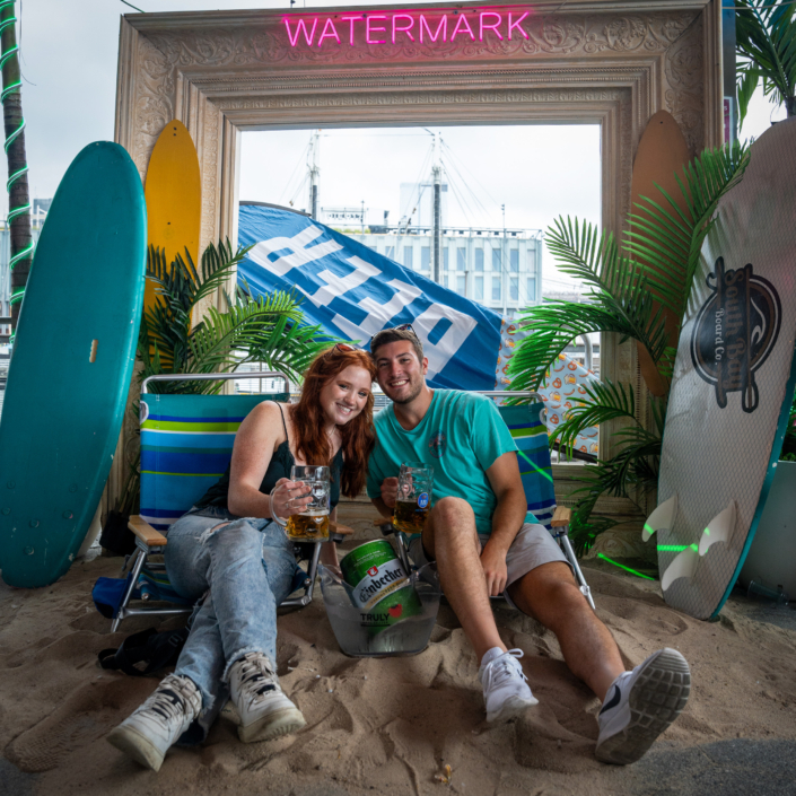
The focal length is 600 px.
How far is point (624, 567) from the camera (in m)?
2.851
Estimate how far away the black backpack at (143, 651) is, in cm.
160.3
